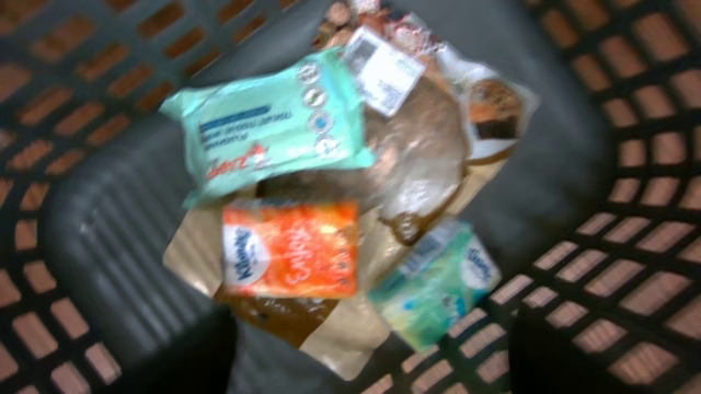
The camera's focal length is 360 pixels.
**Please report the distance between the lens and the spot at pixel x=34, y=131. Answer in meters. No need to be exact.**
0.19 metres.

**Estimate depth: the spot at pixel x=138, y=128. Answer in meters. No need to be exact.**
0.23 metres.

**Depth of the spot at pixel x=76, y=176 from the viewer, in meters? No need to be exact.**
0.23 metres.

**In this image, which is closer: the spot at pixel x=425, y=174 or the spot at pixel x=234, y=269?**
The spot at pixel x=234, y=269.

